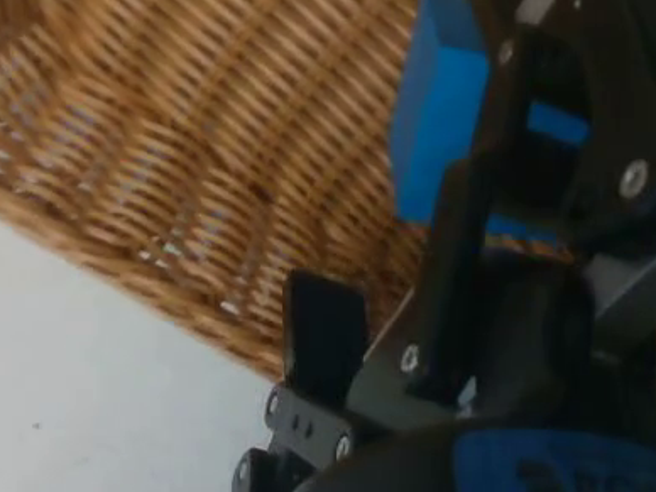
- Estimate the true distance between the wicker at pixel (131,117) and pixel (117,210).
- 3.3 cm.
- Let me know the depth of the wicker at pixel (131,117).
- 32.3 cm.
- distance from camera to pixel (279,371)?
- 32.1 cm.
- what is distance of pixel (208,158) to the camera
- 33.1 cm.
- i need the depth for pixel (367,257)
- 35.2 cm.
